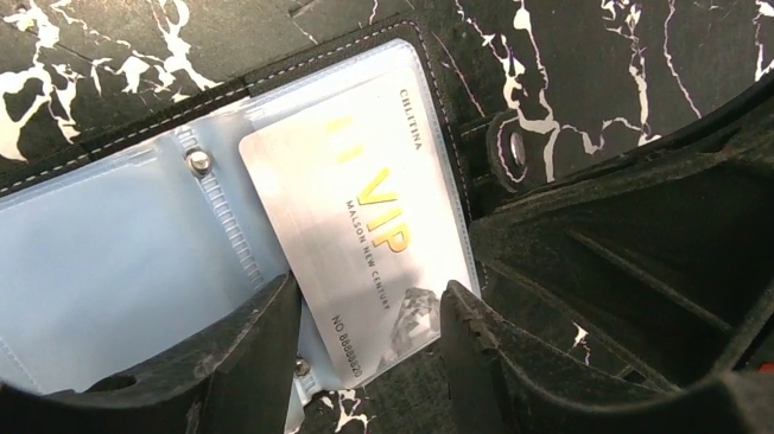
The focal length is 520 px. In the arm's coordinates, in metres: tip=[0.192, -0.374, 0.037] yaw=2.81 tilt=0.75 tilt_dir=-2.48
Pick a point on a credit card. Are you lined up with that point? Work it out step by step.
Credit card: pixel (348, 161)
Spot straight below the gripper: (358, 283)
Gap right in the picture: about -0.003 m
Gap up in the picture: about 0.037 m
Picture right, in the arm's axes = (cos(yaw), sin(yaw)) = (cos(2.81), sin(2.81)) = (-0.946, 0.326)
Picture up, in the arm's axes = (-sin(yaw), cos(yaw)) = (-0.326, -0.946)
Move = gap right * picture right + gap up * picture up = -0.003 * (-0.946, 0.326) + 0.037 * (-0.326, -0.946) = (-0.009, -0.036) m
Target = tip + move = (0.192, -0.374) + (-0.009, -0.036) = (0.183, -0.410) m
Length of the move = sqrt((-0.009)^2 + (-0.036)^2) = 0.037 m
Lined up (within 0.02 m)? 0.037 >= 0.02, so no
